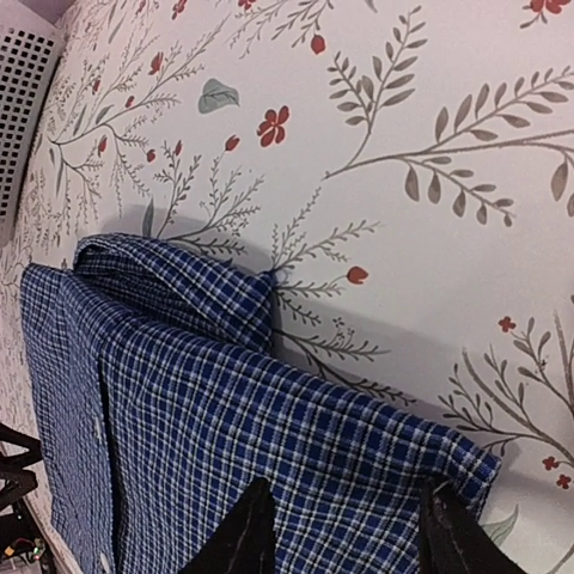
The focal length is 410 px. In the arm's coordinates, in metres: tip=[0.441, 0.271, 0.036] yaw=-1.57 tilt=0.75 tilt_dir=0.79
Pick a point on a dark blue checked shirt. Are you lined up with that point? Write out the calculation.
Dark blue checked shirt: at (166, 405)
Spot straight below the gripper: (369, 477)
Gap right in the picture ≈ -0.074 m
Gap up in the picture ≈ 0.012 m
Picture right, in the arm's axes = (cos(yaw), sin(yaw)) = (cos(-1.57), sin(-1.57)) = (0.001, -1.000)
Picture up, in the arm's axes = (-sin(yaw), cos(yaw)) = (1.000, 0.001)
Move = gap right × picture right + gap up × picture up = -0.074 × (0.001, -1.000) + 0.012 × (1.000, 0.001) = (0.012, 0.074) m
Goal = tip + move = (0.441, 0.271) + (0.012, 0.074) = (0.453, 0.345) m
Length of the move = √(0.012² + 0.074²) = 0.075 m
Lined up (within 0.02 m)? 0.075 ≥ 0.02, so no
